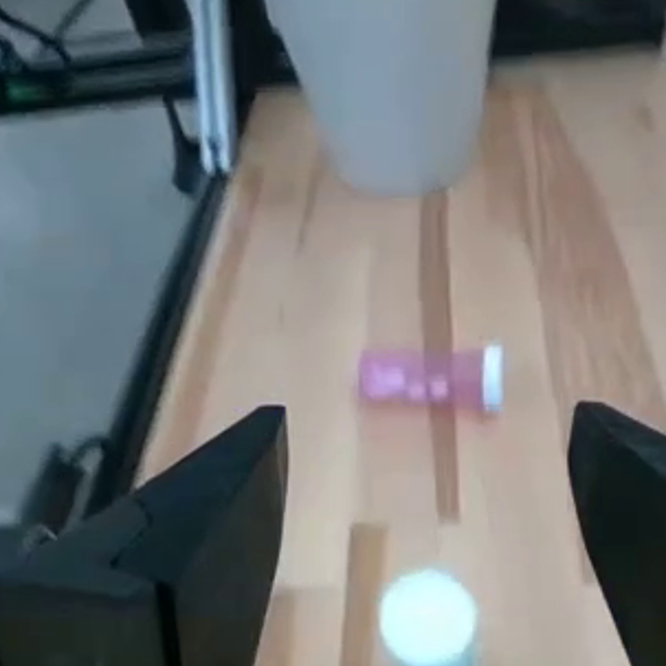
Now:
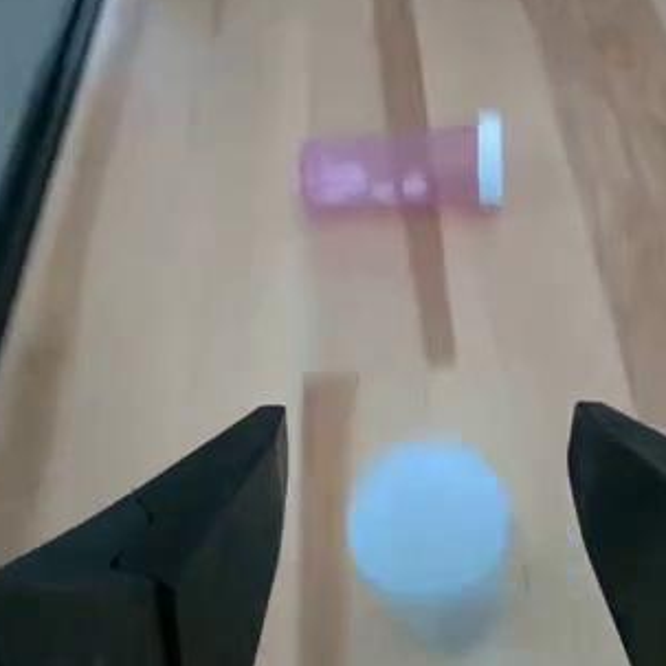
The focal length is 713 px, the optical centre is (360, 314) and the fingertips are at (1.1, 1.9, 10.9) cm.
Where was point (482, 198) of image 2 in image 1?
[485, 404]
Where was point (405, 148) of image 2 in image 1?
[434, 359]
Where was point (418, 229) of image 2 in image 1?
[439, 422]
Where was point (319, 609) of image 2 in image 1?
out of view
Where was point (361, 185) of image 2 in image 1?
[401, 385]
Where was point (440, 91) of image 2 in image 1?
[463, 317]
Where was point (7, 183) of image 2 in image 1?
[142, 357]
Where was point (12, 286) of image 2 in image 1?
[142, 437]
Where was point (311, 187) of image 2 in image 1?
[365, 384]
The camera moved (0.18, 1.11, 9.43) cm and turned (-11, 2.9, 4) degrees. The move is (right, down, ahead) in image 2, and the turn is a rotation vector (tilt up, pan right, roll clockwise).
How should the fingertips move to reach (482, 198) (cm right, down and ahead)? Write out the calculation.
In image 1: (485, 404)
Lens distortion: small
Without the rotation = (485, 404) rotated by (11, -2.9, -4) degrees = (449, 259)
Parallax in y = 259 - 198 = 61 px
Pixels from centre = 259 - 314 = -55 px
Depth = (focal length * move down - pixels from centre * move ahead) / parallax = (713 * 1.11 - (-55) * 9.43) / 61 = (791.43 - (-518.65)) / 61 = 1310.08 / 61 = 21.5 cm
Right of the camera = (x - centre x) * depth / focal length = (482 - 360) * 21.5 / 713 = 3.7 cm
Down from the camera = (y - centre y) * depth / focal length = (198 - 314) * 21.5 / 713 = -3.5 cm
Offset = (right, down, depth) - fingertips = (3.7, -3.5, 21.5) - (1.1, 1.9, 10.9) = (2.6, -5.4, 10.6) cm
Would the fingertips close on that exact spot? no
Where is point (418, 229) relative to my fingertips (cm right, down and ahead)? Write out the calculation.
In image 1: (439, 422)
Lens distortion: small
Without the rotation = (439, 422) rotated by (11, -2.9, -4) degrees = (404, 280)
Parallax in y = 280 - 229 = 51 px
Pixels from centre = 280 - 314 = -34 px
Depth = (focal length * move down - pixels from centre * move ahead) / parallax = (713 * 1.11 - (-34) * 9.43) / 51 = (791.43 - (-320.62)) / 51 = 1112.05 / 51 = 21.8 cm
Right of the camera = (x - centre x) * depth / focal length = (418 - 360) * 21.8 / 713 = 1.8 cm
Down from the camera = (y - centre y) * depth / focal length = (229 - 314) * 21.8 / 713 = -2.6 cm
Offset = (right, down, depth) - fingertips = (1.8, -2.6, 21.8) - (1.1, 1.9, 10.9) = (0.7, -4.5, 10.9) cm
Would the fingertips close on that exact spot? no
